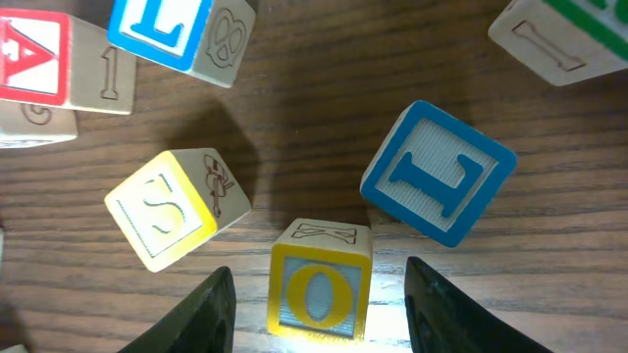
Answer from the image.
**Question:** Does point x=266, y=27 appear closer to the camera than point x=332, y=301 in this picture? Return a boolean.
**Answer:** False

**Question:** What's the 3D distance point x=332, y=301 to point x=79, y=176?
**Answer:** 12.4 centimeters

**Question:** What is the depth value of point x=190, y=145?
**Answer:** 12.9 centimeters

